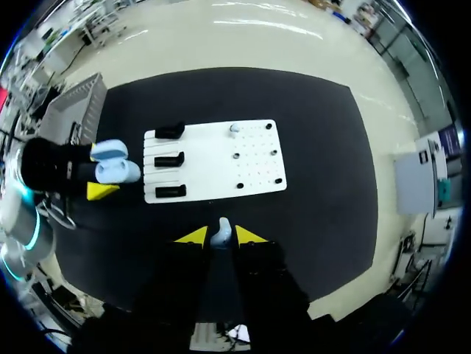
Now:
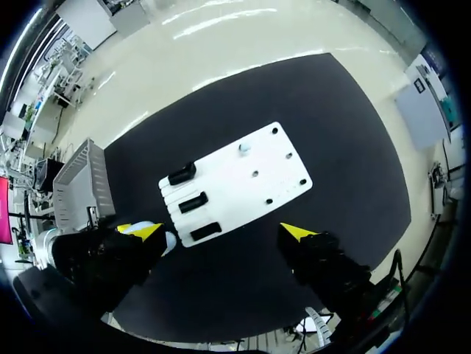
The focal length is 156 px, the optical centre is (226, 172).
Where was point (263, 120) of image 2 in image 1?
[262, 114]
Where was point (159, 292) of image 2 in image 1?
[105, 242]
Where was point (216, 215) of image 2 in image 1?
[186, 180]
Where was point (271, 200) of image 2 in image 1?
[242, 186]
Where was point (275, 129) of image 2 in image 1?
[269, 125]
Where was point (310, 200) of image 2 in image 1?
[278, 201]
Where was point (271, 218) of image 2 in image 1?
[236, 203]
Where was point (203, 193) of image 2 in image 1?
[181, 153]
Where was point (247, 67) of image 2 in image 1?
[267, 66]
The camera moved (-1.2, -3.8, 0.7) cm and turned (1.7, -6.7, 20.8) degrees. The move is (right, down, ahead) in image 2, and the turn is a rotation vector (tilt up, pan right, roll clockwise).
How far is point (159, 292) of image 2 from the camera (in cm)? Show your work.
In image 1: (105, 242)
Lens distortion: too large to triangulate
Estimated depth ≈ 28.2 cm
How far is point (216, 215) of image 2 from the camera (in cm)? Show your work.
In image 1: (186, 180)
Lens distortion: small
Corrected for the turn = (186, 180) rotated by (-1.7, 6.7, -20.8) degrees = (211, 195)
Disparity in y = 195 - 215 = -20 px
Pixels from centre = 195 - 172 = 23 px
Depth = (focal length · move down - pixels from centre · move ahead) / disparity = (156 · (-3.8) - 23 · 0.7) / (-20) = (-592.8 - 16.1) / (-20) = -608.9 / (-20) = 30.4 cm
